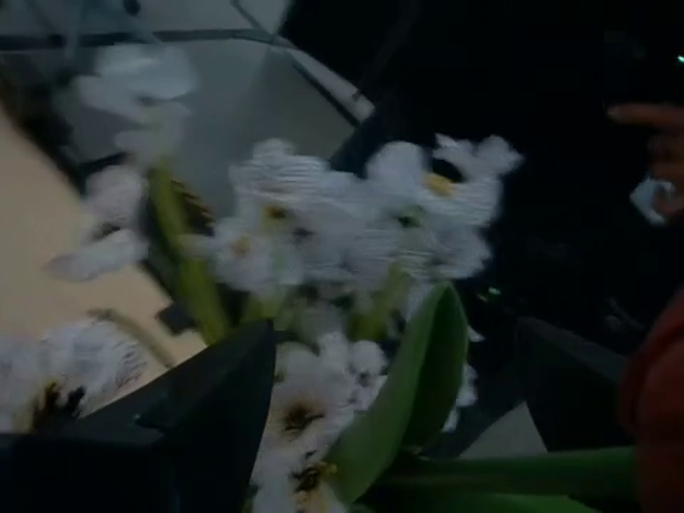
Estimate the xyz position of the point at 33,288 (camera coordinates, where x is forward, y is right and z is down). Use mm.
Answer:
(365, -241, 25)

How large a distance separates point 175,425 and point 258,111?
216.9cm

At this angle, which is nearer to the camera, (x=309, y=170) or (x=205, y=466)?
(x=205, y=466)

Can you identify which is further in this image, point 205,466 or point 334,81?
point 334,81

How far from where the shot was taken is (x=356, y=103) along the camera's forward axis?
251.3cm

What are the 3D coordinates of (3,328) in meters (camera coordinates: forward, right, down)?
(0.339, -0.245, 0.052)

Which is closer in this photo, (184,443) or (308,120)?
(184,443)

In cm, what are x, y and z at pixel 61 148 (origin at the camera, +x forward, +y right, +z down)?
(44.8, -26.8, -10.3)

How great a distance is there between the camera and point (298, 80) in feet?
7.899

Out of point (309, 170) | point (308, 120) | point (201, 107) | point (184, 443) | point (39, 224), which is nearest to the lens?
point (184, 443)

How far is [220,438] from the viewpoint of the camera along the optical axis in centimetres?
7.5

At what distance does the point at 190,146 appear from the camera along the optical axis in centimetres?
177.4

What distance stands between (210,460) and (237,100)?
7.124 ft

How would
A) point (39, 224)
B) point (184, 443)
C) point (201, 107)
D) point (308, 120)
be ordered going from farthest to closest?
point (308, 120) > point (201, 107) > point (39, 224) > point (184, 443)

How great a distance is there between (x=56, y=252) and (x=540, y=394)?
0.410 metres

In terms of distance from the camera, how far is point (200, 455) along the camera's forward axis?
0.223ft

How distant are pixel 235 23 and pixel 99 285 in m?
2.435

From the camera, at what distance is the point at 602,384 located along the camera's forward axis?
0.238 feet

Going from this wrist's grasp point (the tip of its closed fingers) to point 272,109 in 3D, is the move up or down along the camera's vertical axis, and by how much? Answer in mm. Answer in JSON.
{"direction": "up", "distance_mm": 704}

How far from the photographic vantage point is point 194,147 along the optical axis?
5.828ft

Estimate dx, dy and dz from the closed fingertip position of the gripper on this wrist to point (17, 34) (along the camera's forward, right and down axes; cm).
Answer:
(151.9, -113.7, -78.9)

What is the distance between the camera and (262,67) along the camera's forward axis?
2.327m

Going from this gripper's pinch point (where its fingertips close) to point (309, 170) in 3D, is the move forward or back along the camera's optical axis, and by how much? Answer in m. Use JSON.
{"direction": "forward", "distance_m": 0.035}

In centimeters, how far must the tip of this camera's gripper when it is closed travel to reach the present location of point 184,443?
5.8

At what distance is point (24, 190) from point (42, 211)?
26mm

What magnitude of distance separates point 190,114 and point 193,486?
78.57 inches

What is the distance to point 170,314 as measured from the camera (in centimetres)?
40.5
